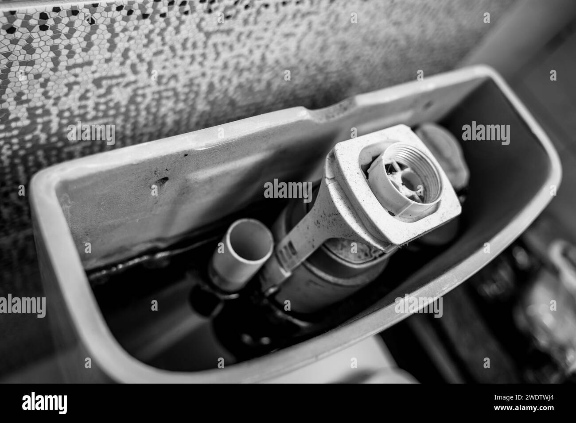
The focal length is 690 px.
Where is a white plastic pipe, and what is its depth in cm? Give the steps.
Position in the image: (241, 254)
Opposite edges: (219, 287), (261, 223)
Apparent size = √((261 − 219)² + (287 − 223)²) = 77 px
Real size ≈ 4.5 cm
Distance = focal length × real size ÷ apparent size = 690 × 4.5 ÷ 77 = 40.3 cm
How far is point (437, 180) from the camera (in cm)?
37.0
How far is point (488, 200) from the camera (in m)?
0.459
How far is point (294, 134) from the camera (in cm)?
37.6
